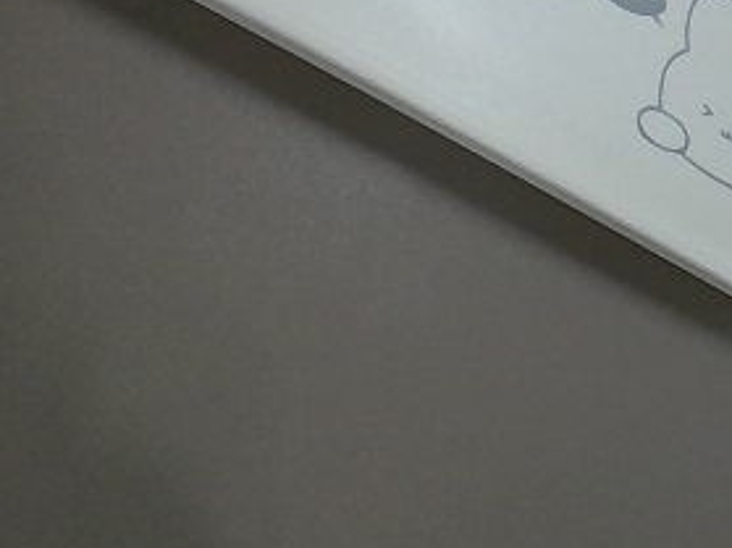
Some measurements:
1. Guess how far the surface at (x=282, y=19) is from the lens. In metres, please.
0.303 metres
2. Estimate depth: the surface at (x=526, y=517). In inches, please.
12.2 inches
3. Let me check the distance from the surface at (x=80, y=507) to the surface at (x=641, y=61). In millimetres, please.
204 millimetres
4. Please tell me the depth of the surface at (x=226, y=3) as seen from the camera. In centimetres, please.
28.8 centimetres
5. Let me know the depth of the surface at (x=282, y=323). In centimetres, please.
28.9 centimetres
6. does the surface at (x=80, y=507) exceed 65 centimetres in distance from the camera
No
